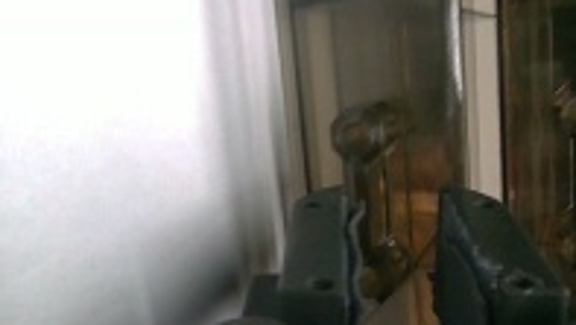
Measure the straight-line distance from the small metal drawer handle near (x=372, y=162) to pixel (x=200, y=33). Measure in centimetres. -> 3.3
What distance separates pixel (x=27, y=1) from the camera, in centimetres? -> 7.0
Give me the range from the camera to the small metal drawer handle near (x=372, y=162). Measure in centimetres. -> 9.9
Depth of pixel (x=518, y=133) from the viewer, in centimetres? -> 10.3
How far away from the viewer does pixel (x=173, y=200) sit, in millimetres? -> 92
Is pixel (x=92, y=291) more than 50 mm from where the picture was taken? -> Yes.
